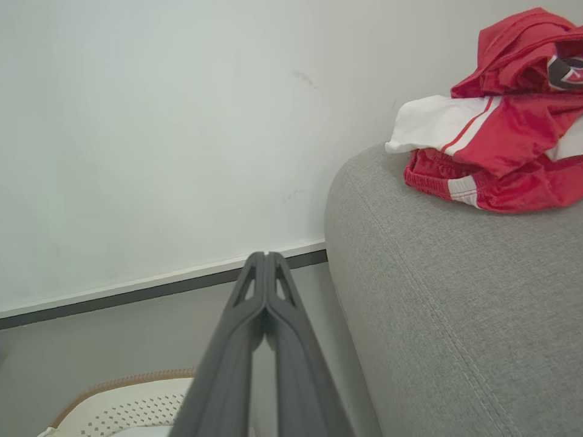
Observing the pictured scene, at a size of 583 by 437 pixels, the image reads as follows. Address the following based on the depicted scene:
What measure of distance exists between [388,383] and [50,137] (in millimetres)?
674

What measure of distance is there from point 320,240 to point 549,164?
49.5 centimetres

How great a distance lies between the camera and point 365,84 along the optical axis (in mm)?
556

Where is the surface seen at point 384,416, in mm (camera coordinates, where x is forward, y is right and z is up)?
(312, 101, -215)

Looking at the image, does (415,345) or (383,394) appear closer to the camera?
(415,345)

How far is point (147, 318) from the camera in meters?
0.706

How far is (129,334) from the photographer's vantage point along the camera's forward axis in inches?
26.43

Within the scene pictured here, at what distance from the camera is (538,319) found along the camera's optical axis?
0.191 m

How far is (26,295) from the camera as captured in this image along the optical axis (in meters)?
0.710

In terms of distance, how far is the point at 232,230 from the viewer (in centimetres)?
68.6

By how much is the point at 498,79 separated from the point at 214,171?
0.470 m

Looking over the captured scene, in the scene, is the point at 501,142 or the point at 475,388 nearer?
the point at 475,388

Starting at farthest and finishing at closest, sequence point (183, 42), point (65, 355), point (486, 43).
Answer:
point (65, 355) → point (183, 42) → point (486, 43)

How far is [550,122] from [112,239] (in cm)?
75.9

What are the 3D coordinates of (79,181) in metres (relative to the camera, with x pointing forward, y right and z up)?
(0.575, -0.436, 0.077)

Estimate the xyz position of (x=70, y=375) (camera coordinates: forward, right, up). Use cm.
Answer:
(59.8, -50.3, -35.6)

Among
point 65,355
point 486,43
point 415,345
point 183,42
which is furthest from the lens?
point 65,355

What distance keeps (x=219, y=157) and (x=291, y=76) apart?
0.199m

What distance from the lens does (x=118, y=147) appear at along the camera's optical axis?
1.810 feet

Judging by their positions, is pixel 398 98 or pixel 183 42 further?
pixel 398 98

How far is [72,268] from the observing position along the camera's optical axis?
2.244 ft

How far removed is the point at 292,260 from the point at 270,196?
181 mm

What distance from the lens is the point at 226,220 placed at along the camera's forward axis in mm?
669
